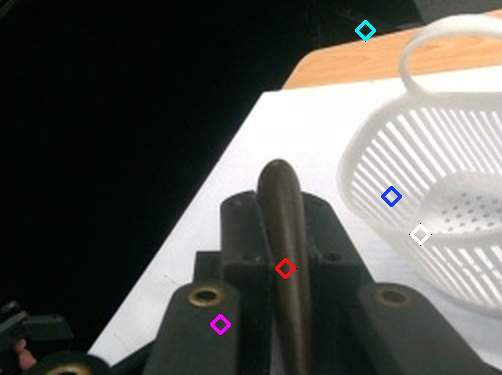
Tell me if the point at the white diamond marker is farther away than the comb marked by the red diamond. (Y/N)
Y
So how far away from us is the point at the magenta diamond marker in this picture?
6.4 centimetres
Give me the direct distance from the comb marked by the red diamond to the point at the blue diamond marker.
24.8 centimetres
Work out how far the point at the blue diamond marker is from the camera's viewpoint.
31.2 centimetres
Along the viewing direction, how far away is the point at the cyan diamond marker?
150.1 centimetres
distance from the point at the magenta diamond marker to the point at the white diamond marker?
17.2 centimetres
